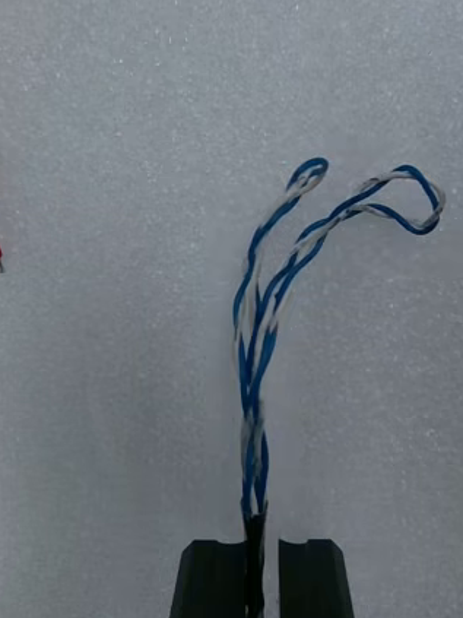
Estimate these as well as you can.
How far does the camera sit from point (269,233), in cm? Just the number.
10.9
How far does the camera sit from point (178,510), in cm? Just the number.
11.8
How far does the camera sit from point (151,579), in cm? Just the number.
12.1
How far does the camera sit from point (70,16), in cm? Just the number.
10.5
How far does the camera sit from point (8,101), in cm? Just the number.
10.8
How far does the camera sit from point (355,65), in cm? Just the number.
10.4
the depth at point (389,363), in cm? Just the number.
11.2
